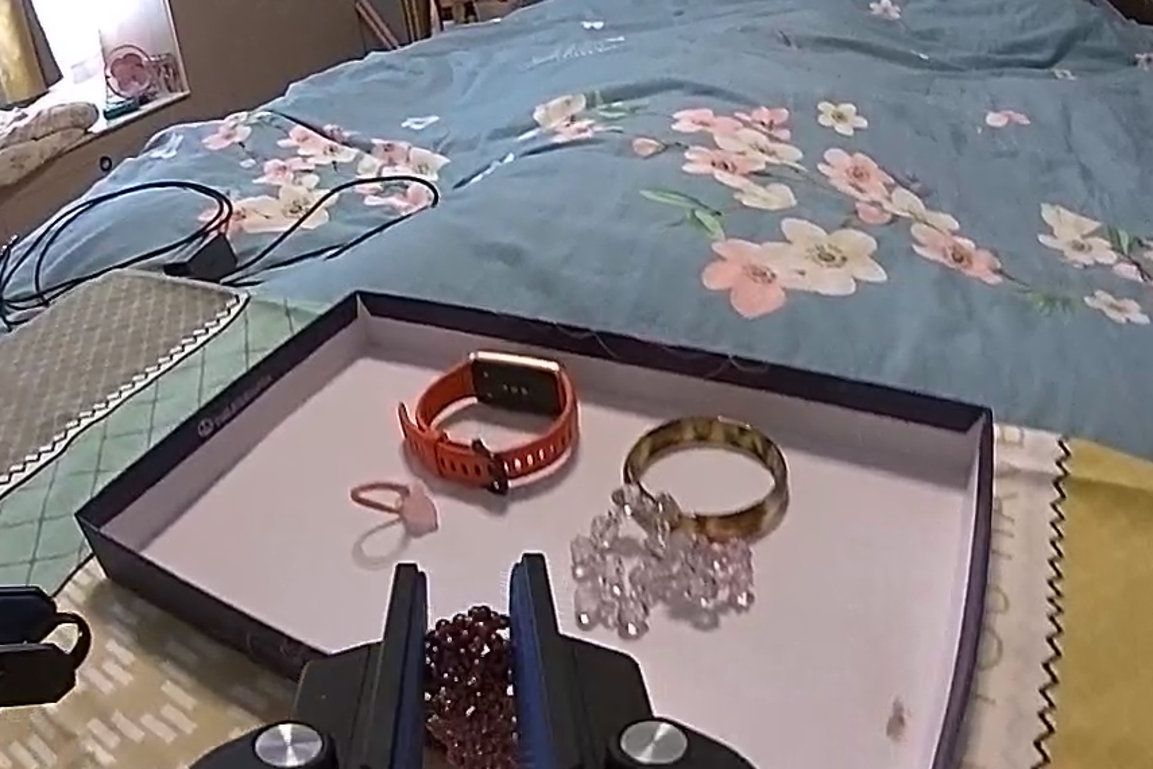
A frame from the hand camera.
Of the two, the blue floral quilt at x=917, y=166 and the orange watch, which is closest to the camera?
the orange watch
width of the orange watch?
0.069 m
